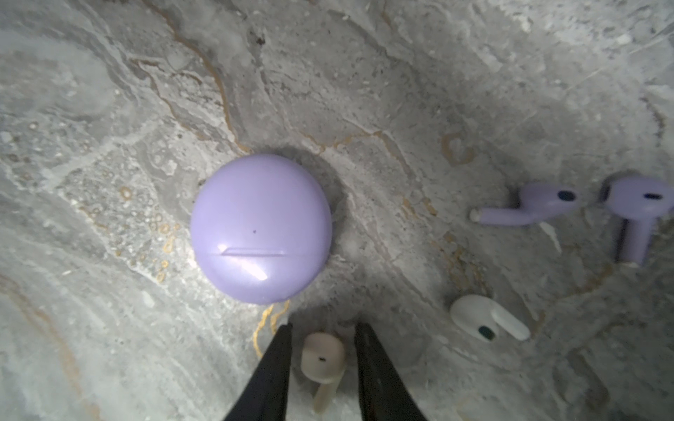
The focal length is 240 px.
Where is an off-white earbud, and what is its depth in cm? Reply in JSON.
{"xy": [324, 354], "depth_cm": 9.1}
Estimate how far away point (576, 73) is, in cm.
9.5
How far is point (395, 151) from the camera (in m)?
0.096
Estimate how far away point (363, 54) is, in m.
0.095
